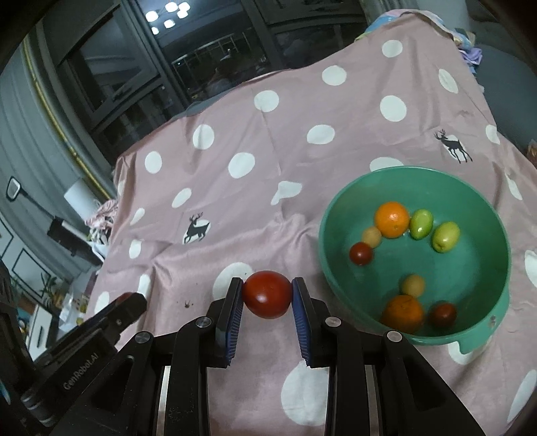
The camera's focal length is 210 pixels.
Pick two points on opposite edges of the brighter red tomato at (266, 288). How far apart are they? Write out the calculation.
Actual span ≈ 2.8 cm
Edge pixels: (266, 270), (266, 319)
Apparent span = 319 - 270 = 49 px
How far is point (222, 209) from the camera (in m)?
0.42
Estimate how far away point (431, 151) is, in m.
0.30
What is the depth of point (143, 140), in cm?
52.9
